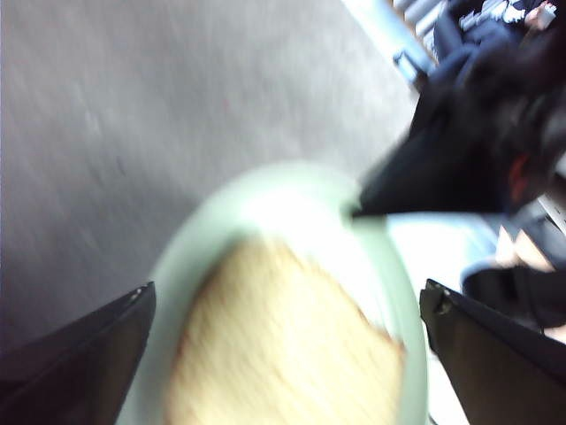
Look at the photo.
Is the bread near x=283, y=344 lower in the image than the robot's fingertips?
Yes.
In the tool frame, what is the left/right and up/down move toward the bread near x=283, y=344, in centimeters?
Left by 0.2 centimetres / down by 3.4 centimetres.
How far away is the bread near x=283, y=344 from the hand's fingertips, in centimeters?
About 3.8 centimetres.
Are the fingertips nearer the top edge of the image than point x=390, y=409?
Yes.
